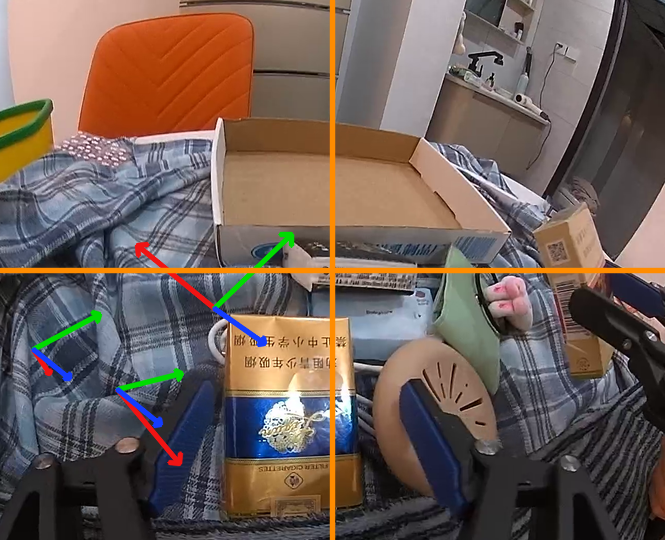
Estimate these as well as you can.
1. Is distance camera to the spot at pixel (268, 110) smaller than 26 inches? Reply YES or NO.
NO
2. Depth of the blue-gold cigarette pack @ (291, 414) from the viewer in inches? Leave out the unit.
4.4
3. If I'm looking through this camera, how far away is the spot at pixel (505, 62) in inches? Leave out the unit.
57.1
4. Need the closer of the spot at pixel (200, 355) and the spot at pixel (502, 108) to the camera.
spot at pixel (200, 355)
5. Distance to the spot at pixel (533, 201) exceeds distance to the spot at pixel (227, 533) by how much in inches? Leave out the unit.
15.2
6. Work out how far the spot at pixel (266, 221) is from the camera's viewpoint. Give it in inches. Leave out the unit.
9.6
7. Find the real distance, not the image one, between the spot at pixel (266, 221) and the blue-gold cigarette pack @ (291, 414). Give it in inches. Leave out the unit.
6.6
